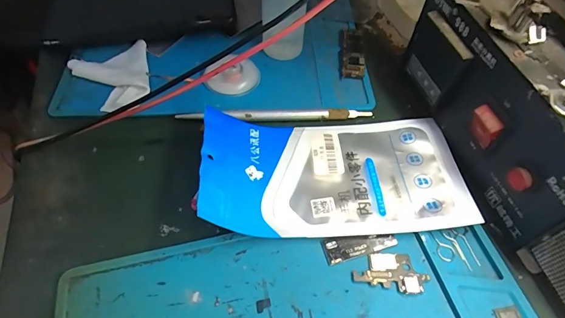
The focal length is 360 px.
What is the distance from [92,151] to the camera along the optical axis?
24.9 centimetres

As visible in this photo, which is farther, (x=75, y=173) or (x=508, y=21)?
(x=75, y=173)

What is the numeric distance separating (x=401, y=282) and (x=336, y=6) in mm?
251

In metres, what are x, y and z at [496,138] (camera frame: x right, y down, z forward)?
(0.122, -0.012, 0.204)

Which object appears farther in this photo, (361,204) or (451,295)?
(361,204)

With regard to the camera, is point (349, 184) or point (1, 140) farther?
point (1, 140)

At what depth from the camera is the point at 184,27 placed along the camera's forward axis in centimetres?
30.2

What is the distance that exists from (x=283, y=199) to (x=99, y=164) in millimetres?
131

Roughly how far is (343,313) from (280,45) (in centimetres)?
20.9

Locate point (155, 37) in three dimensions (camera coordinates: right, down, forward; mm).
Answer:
(-110, -105, 308)

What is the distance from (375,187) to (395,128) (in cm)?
5.7

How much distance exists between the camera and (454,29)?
0.720 feet

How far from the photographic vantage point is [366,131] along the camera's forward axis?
26.4 centimetres

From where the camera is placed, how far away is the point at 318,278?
0.668 feet

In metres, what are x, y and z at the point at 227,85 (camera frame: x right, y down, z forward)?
(-0.043, -0.058, 0.281)

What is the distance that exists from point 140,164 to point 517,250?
0.24m

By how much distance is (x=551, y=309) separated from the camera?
0.655 feet

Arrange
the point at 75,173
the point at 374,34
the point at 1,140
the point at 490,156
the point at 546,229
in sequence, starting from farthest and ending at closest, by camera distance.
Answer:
the point at 1,140, the point at 374,34, the point at 75,173, the point at 490,156, the point at 546,229

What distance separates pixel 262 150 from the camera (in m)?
0.25

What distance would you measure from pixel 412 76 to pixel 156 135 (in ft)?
0.63

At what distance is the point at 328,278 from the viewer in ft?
0.67

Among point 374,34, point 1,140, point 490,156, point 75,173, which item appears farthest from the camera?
point 1,140

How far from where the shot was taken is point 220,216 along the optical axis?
0.20 meters
